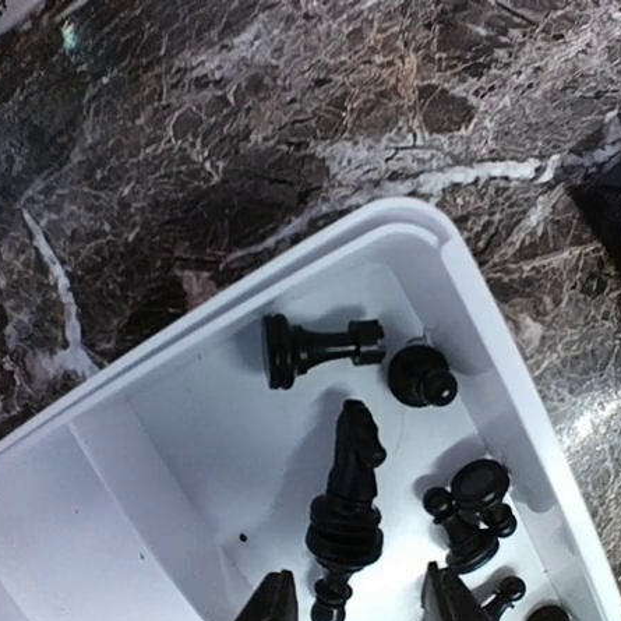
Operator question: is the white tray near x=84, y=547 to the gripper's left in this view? Yes.
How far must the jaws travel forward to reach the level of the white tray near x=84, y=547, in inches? Around 0.7 in forward.
